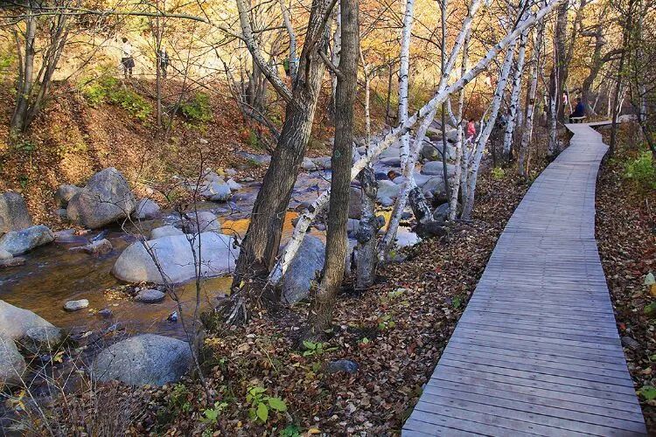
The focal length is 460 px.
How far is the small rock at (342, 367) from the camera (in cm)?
510.5
